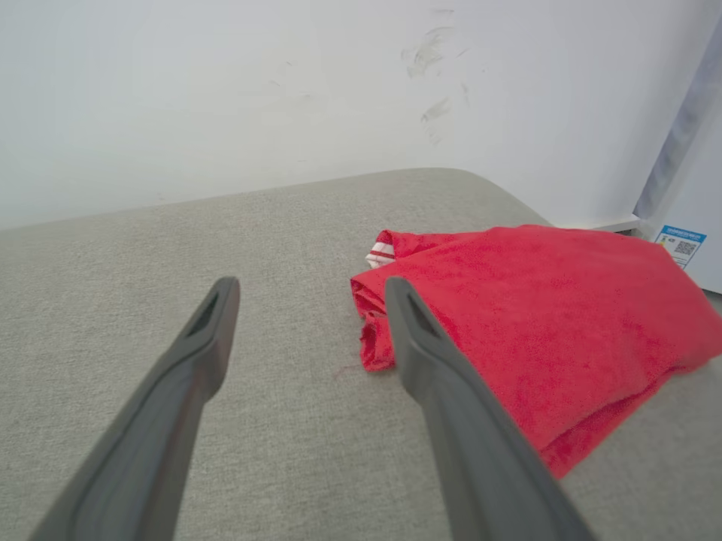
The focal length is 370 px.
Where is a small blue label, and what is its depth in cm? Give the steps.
Pixel: (681, 241)
Endpoints: (661, 229), (695, 252)
Apparent span = √((695 - 661)² + (252 - 229)²) = 41 px
Actual span ≈ 7.9 cm
Distance from the camera = focal length × actual span / apparent span = 370 × 7.9 / 41 = 71.3 cm
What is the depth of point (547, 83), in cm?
60.2
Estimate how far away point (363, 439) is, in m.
0.200
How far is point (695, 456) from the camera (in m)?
0.180
